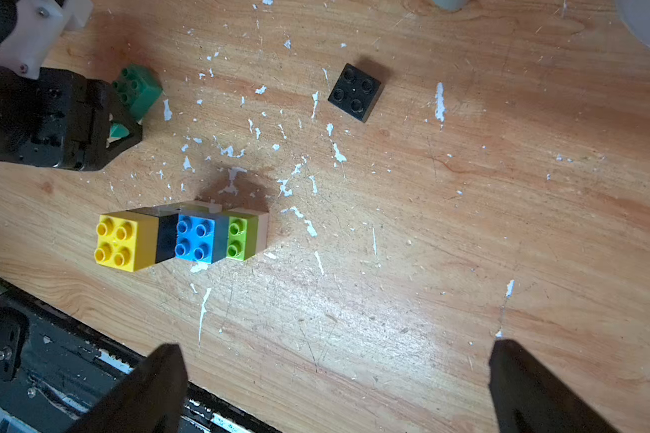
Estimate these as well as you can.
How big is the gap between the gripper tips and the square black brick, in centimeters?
Approximately 19.6 centimeters
